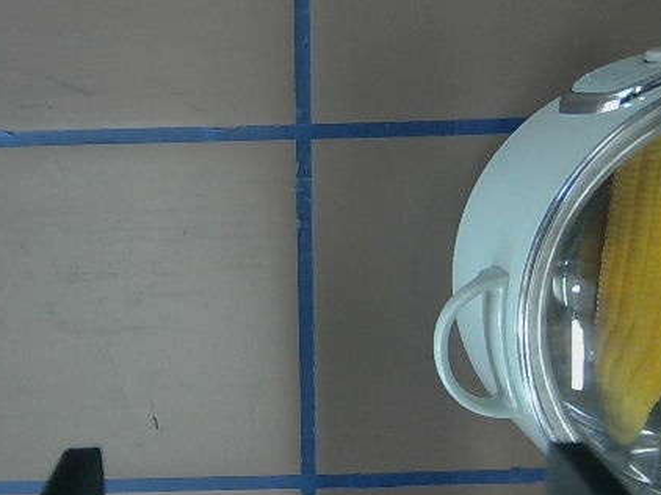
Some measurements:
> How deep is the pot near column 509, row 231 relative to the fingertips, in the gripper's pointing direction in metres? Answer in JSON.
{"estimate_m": 0.211}
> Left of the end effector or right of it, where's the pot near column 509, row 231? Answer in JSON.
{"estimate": "right"}
